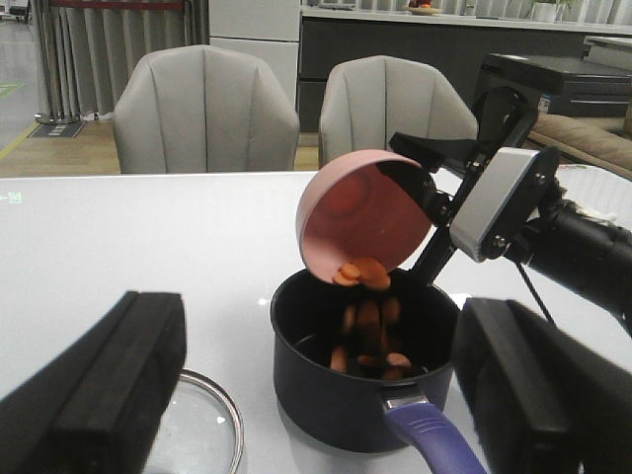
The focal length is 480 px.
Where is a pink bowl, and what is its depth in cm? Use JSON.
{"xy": [361, 226], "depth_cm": 47.0}
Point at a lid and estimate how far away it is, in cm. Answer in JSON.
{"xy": [197, 435], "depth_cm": 40.6}
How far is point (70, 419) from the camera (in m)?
0.070
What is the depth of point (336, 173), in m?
0.386
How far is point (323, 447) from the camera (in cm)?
40.2
